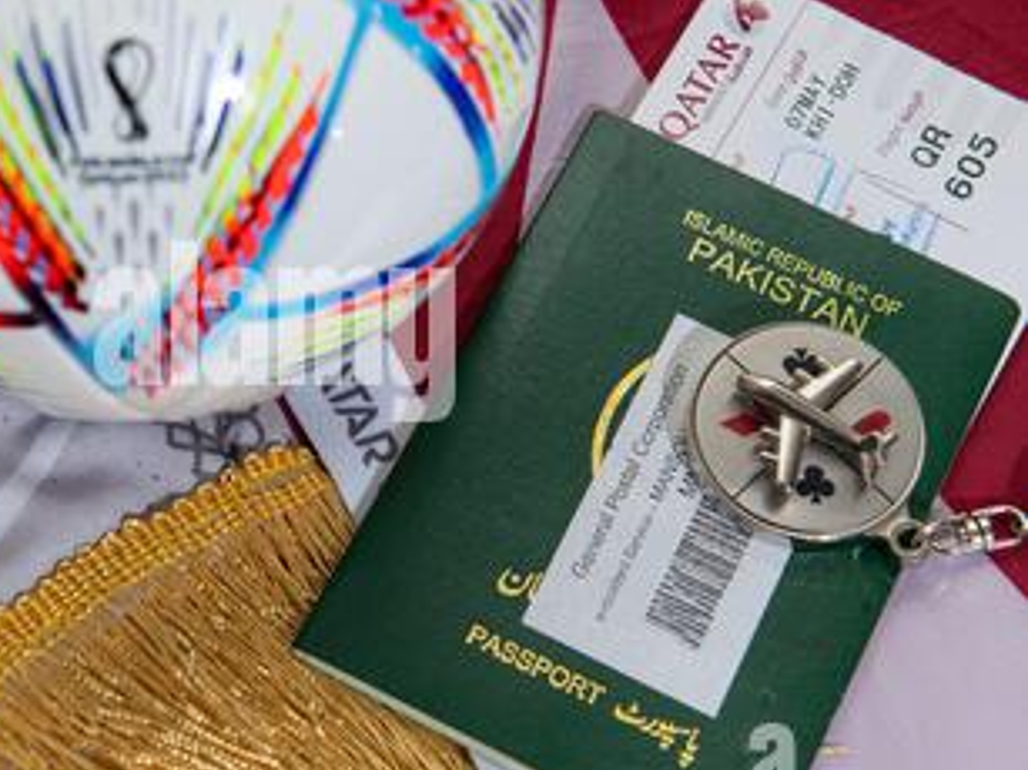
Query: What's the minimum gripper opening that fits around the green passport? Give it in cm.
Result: Somewhere near 8.9 centimetres.
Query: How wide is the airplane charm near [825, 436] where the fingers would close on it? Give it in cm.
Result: 3.7 centimetres or so.
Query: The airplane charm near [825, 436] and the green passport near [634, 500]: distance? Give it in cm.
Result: roughly 3.6 centimetres
